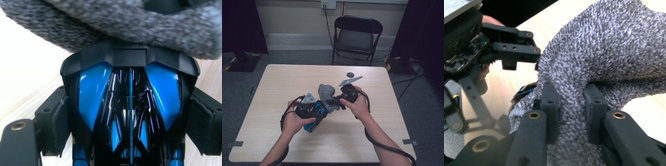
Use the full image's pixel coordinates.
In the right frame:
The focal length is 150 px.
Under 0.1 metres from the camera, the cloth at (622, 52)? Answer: yes
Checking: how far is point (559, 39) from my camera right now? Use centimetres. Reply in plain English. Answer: Point (559, 39) appears at a camera distance of 9.6 centimetres.
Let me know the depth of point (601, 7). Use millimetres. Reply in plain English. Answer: Along the camera's viewing axis, point (601, 7) is 85 millimetres out.
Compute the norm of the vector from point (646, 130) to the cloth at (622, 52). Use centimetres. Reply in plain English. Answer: The vector from point (646, 130) to the cloth at (622, 52) has a length of 17.5 centimetres.
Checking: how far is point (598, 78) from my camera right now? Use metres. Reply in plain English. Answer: The camera is separated from point (598, 78) by 0.090 metres.
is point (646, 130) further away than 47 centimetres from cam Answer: no
